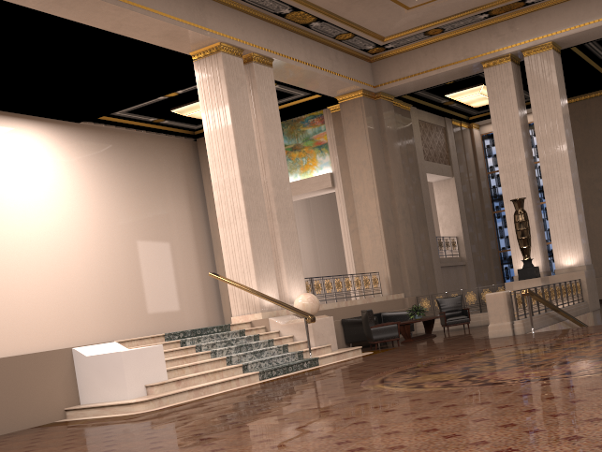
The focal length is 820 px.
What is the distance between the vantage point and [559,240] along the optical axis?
19222 millimetres

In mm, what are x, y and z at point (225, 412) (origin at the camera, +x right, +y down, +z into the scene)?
(-838, 2050, 9005)

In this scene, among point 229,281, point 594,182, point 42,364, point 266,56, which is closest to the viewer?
point 42,364

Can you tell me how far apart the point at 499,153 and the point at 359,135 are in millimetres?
3616

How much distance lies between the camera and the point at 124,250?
21.3 m

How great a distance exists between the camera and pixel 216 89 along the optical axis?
54.3ft

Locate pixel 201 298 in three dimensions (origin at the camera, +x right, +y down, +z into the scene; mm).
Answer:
(-2779, 2037, 23341)

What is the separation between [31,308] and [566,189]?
12.5 metres

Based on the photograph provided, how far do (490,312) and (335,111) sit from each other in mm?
9482

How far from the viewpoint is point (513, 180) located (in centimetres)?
1985

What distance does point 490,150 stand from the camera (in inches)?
1095

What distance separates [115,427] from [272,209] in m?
8.39

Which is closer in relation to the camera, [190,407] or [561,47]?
[190,407]

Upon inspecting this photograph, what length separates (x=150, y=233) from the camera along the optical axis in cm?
2213

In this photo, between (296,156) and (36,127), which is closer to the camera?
(36,127)

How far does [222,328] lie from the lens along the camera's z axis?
15284 millimetres

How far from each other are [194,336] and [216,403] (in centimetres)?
451

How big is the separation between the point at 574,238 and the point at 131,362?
38.5ft

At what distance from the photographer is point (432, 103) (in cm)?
2455

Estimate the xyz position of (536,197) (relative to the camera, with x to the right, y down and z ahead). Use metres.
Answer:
(5.77, -0.69, 20.00)

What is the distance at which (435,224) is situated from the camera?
94.8 ft

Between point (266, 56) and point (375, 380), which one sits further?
point (266, 56)

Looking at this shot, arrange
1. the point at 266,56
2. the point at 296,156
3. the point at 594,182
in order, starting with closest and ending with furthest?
the point at 266,56 < the point at 296,156 < the point at 594,182
